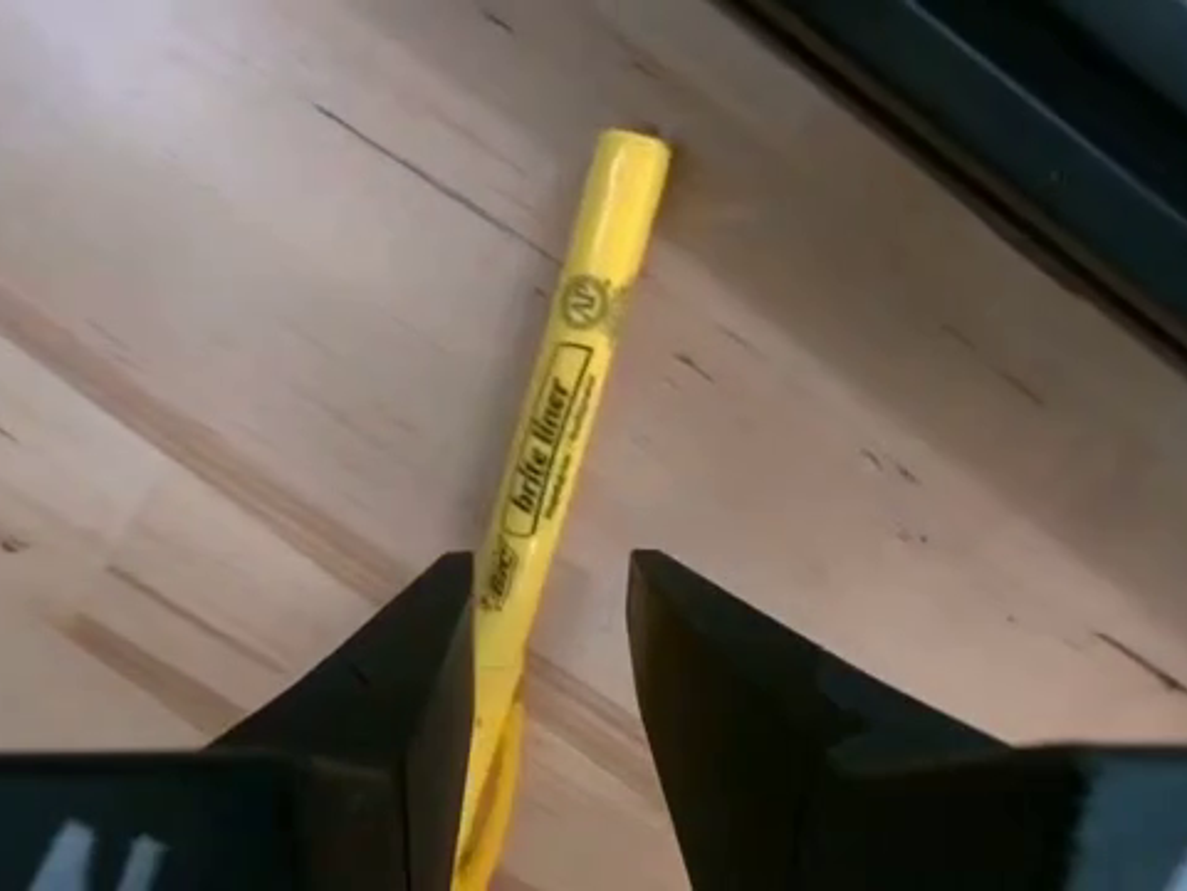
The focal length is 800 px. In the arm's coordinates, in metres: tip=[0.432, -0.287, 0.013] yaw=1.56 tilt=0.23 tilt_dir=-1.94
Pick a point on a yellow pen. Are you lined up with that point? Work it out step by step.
Yellow pen: pixel (626, 176)
Going straight down, the gripper lands at: (571, 544)
Offset right in the image: about 0.006 m
Offset up in the image: about 0.053 m
Image right, in the arm's axes = (cos(yaw), sin(yaw)) = (cos(1.56), sin(1.56)) = (0.011, 1.000)
Image up, in the arm's axes = (-sin(yaw), cos(yaw)) = (-1.000, 0.011)
Move = offset right * image right + offset up * image up = 0.006 * (0.011, 1.000) + 0.053 * (-1.000, 0.011) = (-0.053, 0.007) m
Goal = tip + move = (0.432, -0.287) + (-0.053, 0.007) = (0.379, -0.280) m
Distance to move = sqrt((-0.053)^2 + 0.007^2) = 0.053 m
Lined up (within 0.02 m)? 0.053 >= 0.02, so no
